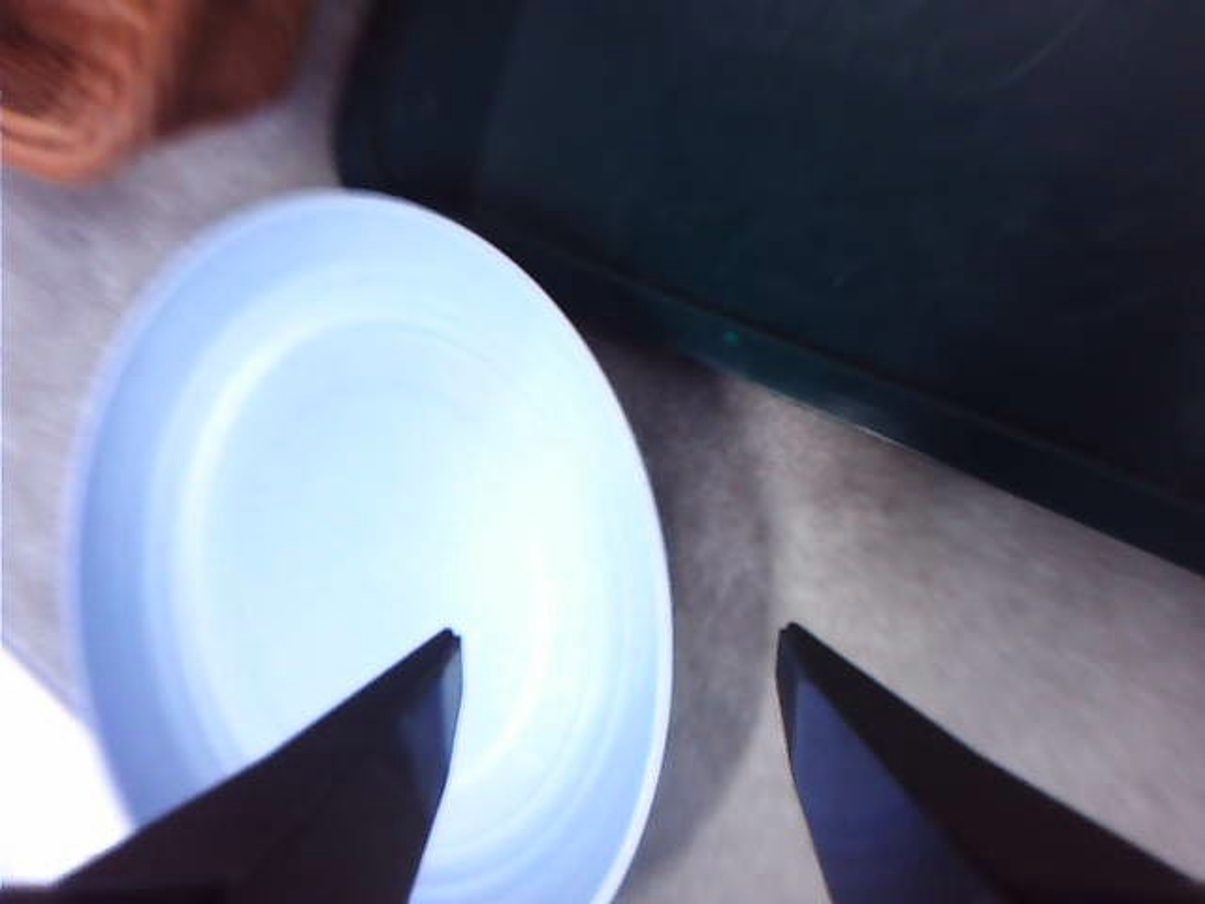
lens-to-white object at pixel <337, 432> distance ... 238mm.
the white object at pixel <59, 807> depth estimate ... 305mm.
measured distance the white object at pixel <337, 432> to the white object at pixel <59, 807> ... 193mm.
